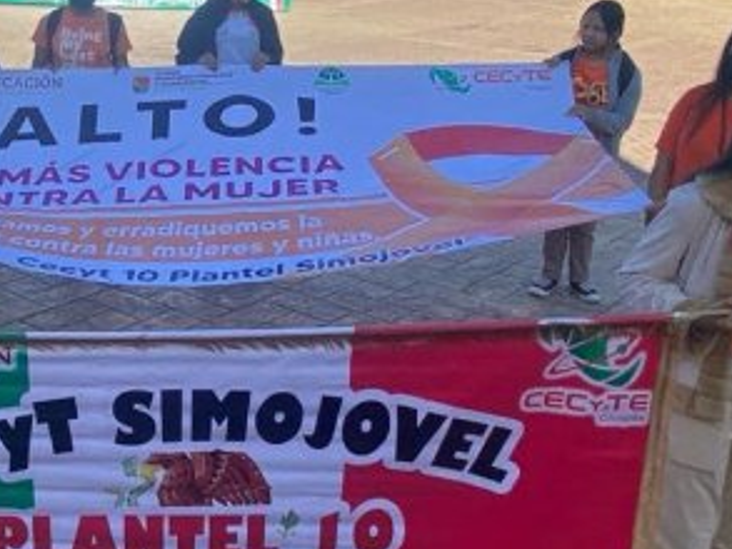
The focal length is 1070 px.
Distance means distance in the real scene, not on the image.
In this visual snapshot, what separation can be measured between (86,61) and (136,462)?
3843mm

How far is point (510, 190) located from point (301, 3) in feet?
51.9

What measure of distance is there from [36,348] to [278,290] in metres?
4.09

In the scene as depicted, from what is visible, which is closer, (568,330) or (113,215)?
(568,330)

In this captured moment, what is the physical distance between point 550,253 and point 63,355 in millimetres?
4619

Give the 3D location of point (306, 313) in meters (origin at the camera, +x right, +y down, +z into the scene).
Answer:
(-0.36, 0.23, 6.33)

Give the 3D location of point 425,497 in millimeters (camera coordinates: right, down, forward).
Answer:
(151, 605, 3010)

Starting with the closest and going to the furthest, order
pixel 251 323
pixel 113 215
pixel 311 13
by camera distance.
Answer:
pixel 113 215 → pixel 251 323 → pixel 311 13

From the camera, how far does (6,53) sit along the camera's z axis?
44.6 feet

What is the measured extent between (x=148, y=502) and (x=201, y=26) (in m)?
4.12

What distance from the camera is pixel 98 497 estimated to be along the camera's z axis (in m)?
2.82

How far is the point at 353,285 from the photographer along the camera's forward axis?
6816 millimetres

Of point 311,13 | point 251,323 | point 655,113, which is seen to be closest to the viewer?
point 251,323

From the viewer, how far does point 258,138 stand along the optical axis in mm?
5042

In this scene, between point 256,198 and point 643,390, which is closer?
point 643,390

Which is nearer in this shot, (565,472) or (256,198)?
(565,472)

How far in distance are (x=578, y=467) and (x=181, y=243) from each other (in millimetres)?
1987

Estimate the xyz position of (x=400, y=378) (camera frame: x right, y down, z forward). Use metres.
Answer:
(0.08, 0.26, 2.82)

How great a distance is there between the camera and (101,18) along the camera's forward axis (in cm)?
609

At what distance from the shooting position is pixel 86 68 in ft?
18.4

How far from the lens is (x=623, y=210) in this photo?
495 cm

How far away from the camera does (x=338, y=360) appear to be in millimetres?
2754

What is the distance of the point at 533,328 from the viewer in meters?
2.83
